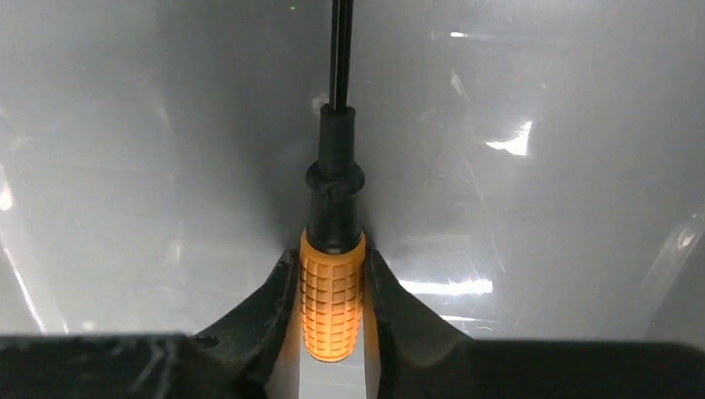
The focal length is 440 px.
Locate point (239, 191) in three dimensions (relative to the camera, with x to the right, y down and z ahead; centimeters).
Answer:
(-3.7, -0.3, 14.3)

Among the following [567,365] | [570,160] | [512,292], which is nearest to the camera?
[567,365]

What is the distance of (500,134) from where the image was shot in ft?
0.42

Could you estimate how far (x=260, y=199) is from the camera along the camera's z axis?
0.473ft

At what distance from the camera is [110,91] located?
12.8 centimetres

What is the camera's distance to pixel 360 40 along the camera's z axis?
11.7 centimetres

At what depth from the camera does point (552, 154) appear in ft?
0.43

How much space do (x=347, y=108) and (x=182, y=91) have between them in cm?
5.1

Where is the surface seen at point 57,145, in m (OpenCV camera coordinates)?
(-0.096, -0.018, 0.138)

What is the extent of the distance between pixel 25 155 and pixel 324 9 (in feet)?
0.36

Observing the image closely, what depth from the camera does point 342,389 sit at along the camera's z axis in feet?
0.63

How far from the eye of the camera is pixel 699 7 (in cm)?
11.0

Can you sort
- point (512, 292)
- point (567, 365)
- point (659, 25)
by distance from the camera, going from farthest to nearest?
point (512, 292), point (659, 25), point (567, 365)

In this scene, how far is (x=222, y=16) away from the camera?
0.379 ft

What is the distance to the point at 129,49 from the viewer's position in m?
0.12

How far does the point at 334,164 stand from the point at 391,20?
0.133ft

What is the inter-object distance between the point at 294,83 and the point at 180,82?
0.110 ft

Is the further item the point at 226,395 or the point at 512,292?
the point at 512,292

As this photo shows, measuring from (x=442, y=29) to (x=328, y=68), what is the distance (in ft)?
0.10

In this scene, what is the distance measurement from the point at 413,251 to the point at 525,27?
77 mm

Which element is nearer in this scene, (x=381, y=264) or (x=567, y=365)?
(x=567, y=365)

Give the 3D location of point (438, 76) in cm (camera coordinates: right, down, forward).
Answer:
(2.4, -3.4, 12.1)
